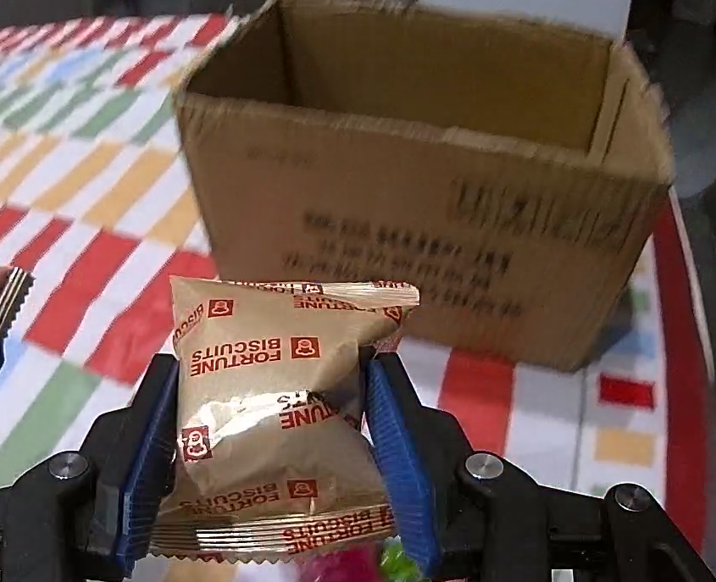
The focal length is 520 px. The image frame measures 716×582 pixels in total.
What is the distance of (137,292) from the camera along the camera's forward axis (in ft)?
1.11

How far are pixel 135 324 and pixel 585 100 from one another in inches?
13.00

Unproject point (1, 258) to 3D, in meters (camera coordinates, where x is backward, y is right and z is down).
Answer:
(-0.358, -0.291, -0.019)

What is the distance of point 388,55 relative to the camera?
0.32 meters

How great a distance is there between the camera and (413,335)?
1.012ft

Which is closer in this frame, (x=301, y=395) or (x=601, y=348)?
(x=301, y=395)

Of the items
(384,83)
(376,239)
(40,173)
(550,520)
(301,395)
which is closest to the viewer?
(550,520)

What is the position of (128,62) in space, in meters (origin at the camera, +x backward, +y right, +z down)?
(-0.587, -0.296, -0.297)

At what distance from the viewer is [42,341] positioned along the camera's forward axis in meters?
0.31

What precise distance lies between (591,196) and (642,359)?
0.16 meters

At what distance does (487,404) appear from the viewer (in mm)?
287

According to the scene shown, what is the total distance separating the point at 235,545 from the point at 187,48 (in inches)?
25.60

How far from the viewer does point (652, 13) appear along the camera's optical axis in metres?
2.61

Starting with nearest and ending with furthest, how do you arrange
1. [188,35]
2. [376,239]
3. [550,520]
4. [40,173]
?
[550,520], [376,239], [40,173], [188,35]

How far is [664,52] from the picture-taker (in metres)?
2.24

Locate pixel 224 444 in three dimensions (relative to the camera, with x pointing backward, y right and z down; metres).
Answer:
(-0.097, -0.025, 0.031)

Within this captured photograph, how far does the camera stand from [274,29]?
12.22 inches

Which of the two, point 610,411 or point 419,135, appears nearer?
point 419,135

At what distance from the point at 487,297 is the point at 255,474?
0.19 metres

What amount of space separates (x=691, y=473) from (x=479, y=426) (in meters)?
0.14

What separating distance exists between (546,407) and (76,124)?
1.716ft

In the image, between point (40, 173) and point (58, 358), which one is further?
point (40, 173)

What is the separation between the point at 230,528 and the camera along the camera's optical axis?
101 millimetres
